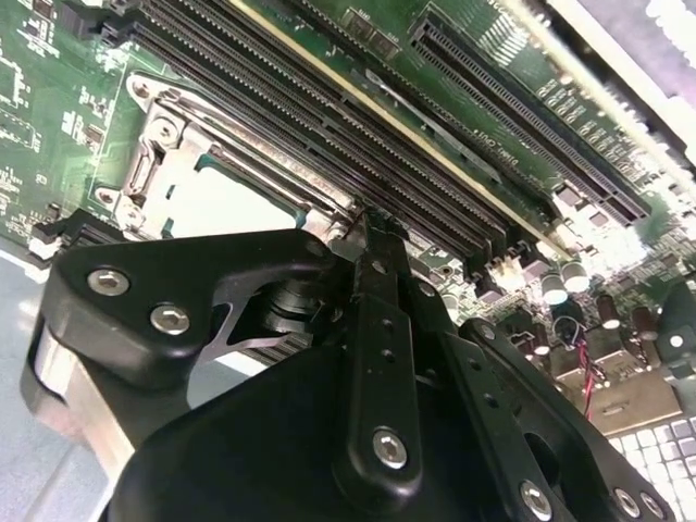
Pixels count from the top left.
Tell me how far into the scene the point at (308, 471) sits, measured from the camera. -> 6.1 cm
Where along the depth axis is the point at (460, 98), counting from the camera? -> 12.4 cm
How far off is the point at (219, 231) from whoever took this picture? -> 16.4 cm
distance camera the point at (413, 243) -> 16.5 cm
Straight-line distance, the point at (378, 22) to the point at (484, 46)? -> 2.8 cm
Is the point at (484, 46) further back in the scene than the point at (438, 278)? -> no
